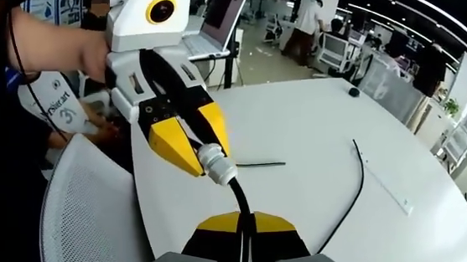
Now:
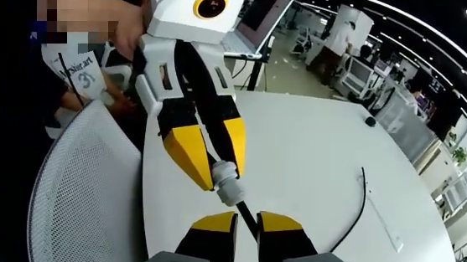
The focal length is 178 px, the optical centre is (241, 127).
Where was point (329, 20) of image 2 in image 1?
[296, 2]
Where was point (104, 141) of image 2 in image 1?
[94, 171]
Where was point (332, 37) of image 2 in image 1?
[300, 18]
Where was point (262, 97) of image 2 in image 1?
[241, 91]
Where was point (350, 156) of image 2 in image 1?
[340, 131]
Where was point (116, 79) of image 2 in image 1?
[96, 107]
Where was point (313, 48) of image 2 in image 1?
[284, 32]
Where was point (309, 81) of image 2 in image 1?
[287, 65]
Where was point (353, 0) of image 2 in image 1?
out of view
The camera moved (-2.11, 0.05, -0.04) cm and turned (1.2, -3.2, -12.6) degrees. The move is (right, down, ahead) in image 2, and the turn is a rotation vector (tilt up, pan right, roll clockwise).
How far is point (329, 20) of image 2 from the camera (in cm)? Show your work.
Match in image 1: (296, 2)
Lens distortion: too large to triangulate
Depth by eye ≈ 405.1 cm
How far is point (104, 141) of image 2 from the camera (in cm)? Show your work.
Match in image 1: (94, 171)
Lens distortion: too large to triangulate
Depth by eye ≈ 24.7 cm
